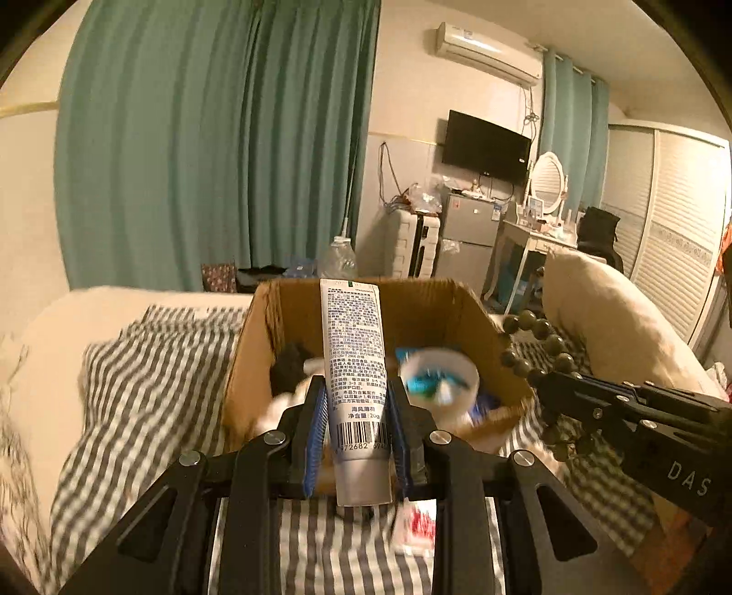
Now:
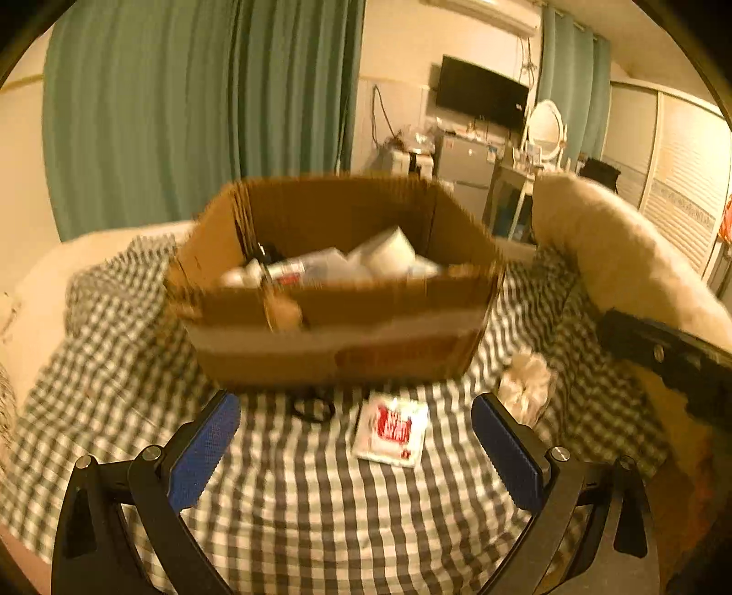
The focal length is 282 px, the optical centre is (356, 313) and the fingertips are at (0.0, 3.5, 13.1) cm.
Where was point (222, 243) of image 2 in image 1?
[257, 351]
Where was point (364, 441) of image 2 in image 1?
[400, 537]
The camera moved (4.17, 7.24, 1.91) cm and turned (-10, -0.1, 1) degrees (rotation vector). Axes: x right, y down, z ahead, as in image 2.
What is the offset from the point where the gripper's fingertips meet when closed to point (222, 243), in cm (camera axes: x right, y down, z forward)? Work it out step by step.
Same point in image 1: (257, 351)
Lens distortion: too large to triangulate
Estimated depth: about 28.8 cm
Right of the camera: about -15.2 cm
Down from the camera: about -8.0 cm
Offset = (right, down, depth) - fingertips = (-15.2, -8.0, 28.8) - (0.0, 3.5, 13.1) = (-15.2, -11.5, 15.7) cm
If I closed now, would that point be between the fingertips? no
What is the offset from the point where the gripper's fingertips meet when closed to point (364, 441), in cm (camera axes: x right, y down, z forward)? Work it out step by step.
Same point in image 1: (400, 537)
Lens distortion: too large to triangulate
Estimated depth: about 23.3 cm
Right of the camera: about 0.7 cm
Down from the camera: about 11.4 cm
Offset = (right, down, depth) - fingertips = (0.7, 11.4, 23.3) - (0.0, 3.5, 13.1) = (0.7, 7.9, 10.2) cm
If I closed now, would that point be between the fingertips? no
